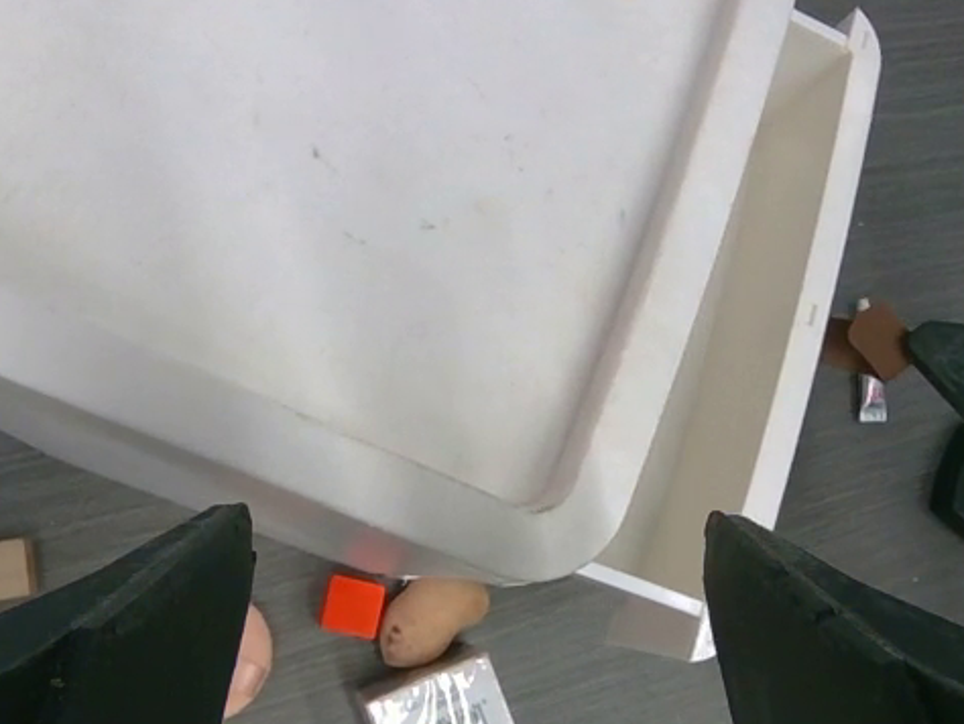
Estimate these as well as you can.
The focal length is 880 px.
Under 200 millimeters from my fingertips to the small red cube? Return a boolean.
False
